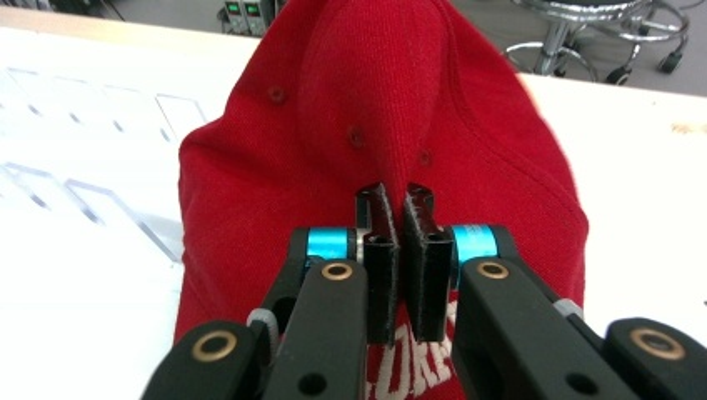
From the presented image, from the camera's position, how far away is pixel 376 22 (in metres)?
0.11

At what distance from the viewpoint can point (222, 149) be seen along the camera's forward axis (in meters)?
0.15

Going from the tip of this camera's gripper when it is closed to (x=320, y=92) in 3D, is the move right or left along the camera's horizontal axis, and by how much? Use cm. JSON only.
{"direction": "left", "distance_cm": 2.0}

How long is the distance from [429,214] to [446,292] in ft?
0.06

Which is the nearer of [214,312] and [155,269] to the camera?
[214,312]

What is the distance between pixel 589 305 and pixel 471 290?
0.15 meters

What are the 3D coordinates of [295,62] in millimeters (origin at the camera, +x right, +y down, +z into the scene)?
(-23, -54, 143)

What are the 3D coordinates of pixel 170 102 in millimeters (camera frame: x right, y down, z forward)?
(-100, -53, 198)

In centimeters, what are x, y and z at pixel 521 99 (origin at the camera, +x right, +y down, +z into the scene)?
(7.3, -4.3, 15.6)

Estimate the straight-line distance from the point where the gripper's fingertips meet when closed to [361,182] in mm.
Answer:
21

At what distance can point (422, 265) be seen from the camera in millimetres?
79

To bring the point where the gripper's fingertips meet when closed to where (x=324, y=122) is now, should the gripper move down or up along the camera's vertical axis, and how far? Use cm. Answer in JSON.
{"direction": "up", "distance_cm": 3.4}

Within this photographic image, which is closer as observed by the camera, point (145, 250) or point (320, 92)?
point (320, 92)

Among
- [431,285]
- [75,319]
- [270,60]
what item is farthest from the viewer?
[75,319]

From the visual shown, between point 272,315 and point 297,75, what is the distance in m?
0.10

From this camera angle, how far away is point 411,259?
0.09m

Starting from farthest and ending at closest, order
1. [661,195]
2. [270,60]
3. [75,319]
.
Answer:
[661,195] → [75,319] → [270,60]

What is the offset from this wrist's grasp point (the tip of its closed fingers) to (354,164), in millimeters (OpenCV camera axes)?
(-8, -19, 15)

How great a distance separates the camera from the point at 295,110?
148 millimetres

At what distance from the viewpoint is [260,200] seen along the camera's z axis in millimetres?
143

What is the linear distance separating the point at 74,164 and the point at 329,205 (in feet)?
0.75

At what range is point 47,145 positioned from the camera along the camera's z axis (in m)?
0.27

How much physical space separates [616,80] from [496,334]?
1.45 meters

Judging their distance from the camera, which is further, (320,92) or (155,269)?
(155,269)

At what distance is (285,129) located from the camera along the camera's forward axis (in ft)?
0.49

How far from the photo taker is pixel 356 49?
0.11 meters

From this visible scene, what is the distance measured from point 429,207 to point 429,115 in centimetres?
3.7
